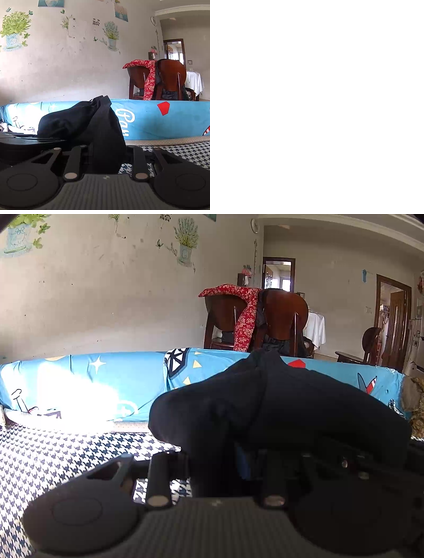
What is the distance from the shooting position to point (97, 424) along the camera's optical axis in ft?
1.395

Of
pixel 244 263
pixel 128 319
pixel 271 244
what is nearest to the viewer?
pixel 128 319

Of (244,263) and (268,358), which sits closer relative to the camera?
(268,358)

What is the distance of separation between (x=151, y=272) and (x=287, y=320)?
911 mm

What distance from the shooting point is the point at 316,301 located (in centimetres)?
302.9

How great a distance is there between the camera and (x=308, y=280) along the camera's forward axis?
2.973 metres

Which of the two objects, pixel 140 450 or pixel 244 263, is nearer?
pixel 140 450

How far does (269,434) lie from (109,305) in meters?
1.082

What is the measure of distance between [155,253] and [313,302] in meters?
3.162

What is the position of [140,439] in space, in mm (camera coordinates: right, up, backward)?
(-167, -94, -410)

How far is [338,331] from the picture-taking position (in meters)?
2.979

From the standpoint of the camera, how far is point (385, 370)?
0.567 m

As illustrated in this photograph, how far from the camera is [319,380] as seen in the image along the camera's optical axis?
0.497 ft

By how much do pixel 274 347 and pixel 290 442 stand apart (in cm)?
122.0

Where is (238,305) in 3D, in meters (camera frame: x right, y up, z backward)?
(0.149, 0.624, -1.241)

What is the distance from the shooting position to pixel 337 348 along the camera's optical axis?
3.074 m

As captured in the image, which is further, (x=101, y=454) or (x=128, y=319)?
(x=128, y=319)

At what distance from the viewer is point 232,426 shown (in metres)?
0.148

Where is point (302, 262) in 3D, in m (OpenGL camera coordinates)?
(1.659, 2.578, -2.861)

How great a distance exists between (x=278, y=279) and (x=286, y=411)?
4.444 metres

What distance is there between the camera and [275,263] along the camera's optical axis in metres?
3.239

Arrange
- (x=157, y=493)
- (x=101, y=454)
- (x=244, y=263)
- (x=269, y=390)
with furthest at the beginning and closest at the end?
(x=244, y=263) → (x=101, y=454) → (x=269, y=390) → (x=157, y=493)

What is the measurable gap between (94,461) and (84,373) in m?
0.228
